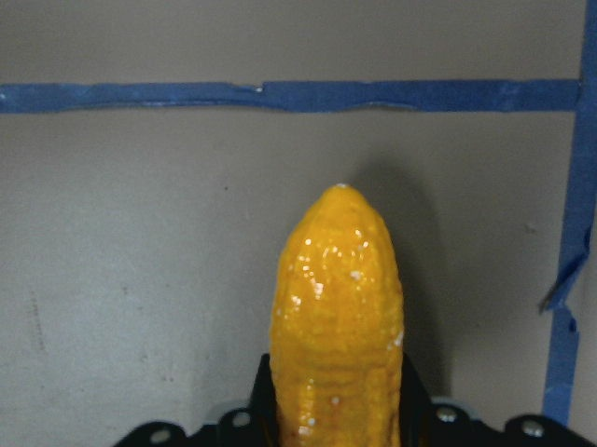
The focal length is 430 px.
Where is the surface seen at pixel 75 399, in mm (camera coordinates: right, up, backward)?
(-88, -69, -165)

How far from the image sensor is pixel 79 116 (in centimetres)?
14.4

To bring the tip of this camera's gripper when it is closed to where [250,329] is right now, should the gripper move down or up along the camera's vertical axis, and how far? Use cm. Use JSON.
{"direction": "up", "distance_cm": 2.1}

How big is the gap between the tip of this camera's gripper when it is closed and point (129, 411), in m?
0.08

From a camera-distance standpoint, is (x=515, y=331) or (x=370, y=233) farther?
(x=515, y=331)

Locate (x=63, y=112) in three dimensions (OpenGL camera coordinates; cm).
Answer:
(-8.0, 3.6, -14.4)

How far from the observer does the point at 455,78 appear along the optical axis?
13.5 centimetres

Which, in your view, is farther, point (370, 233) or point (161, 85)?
point (161, 85)

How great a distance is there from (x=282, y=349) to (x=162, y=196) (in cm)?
6.7

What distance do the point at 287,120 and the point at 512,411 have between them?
0.13 meters

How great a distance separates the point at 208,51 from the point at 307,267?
76 mm

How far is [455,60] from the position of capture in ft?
0.44

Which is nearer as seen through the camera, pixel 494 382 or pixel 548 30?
pixel 548 30

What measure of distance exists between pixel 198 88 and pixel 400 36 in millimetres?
66

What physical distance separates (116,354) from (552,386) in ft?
0.52

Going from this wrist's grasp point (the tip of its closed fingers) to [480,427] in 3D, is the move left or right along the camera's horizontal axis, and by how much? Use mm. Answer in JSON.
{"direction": "right", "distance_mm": 34}

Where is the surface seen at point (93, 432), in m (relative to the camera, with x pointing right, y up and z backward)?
(-0.082, -0.083, -0.167)

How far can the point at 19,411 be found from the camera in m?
0.17

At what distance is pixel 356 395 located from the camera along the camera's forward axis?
0.12 meters

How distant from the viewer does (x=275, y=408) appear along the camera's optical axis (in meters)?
0.12

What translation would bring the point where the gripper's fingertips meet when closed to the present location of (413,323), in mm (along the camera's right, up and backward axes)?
(28, 24, 8)

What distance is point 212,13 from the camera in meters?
0.14

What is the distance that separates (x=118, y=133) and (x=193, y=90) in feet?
0.10

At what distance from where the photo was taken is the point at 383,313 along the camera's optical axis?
0.12 meters

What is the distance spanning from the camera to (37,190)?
5.88 inches
